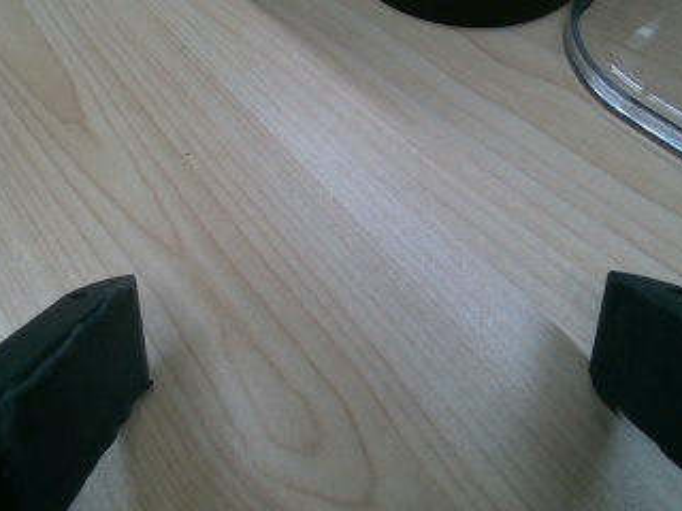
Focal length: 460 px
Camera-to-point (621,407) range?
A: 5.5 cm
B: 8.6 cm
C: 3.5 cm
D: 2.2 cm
B: 8.6 cm
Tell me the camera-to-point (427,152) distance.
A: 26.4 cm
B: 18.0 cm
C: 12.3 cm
C: 12.3 cm
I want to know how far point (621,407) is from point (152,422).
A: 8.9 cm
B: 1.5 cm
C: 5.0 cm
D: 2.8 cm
A: 8.9 cm
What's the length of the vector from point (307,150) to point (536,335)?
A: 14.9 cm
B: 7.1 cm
B: 7.1 cm
